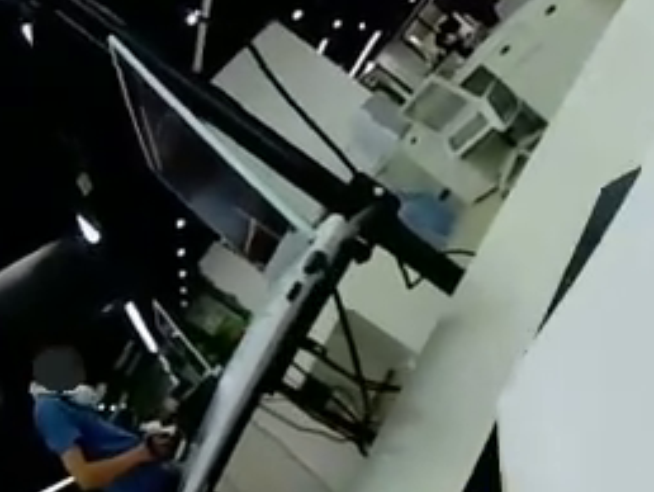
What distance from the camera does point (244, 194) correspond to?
0.439 m

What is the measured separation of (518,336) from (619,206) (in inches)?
4.15

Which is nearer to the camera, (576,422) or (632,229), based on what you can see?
(576,422)

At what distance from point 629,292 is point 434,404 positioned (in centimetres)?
18.1

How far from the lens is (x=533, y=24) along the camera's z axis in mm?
2309

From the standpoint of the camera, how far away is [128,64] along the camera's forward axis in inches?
16.05

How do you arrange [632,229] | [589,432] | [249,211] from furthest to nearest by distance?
[249,211], [632,229], [589,432]

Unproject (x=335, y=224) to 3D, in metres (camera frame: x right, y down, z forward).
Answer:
(0.006, -0.016, 0.410)

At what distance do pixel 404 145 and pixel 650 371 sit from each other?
137.85 inches

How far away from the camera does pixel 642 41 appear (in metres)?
0.496

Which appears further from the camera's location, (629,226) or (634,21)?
(634,21)

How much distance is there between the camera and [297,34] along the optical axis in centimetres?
542.7

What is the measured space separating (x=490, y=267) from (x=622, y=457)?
29.1 centimetres

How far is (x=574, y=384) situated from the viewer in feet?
0.731

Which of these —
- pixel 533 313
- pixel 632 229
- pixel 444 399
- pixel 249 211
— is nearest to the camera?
pixel 632 229

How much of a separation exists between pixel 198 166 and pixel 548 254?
1.013 ft

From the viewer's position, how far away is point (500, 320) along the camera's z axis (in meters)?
0.357

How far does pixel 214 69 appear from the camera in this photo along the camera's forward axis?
4.934m

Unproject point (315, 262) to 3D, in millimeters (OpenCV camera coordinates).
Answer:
(-8, 11, 363)

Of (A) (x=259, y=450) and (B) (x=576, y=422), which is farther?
(A) (x=259, y=450)

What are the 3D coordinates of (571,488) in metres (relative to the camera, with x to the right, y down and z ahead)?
(0.092, 0.095, 0.178)

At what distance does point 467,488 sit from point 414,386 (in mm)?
176

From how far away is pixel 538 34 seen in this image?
7.567ft
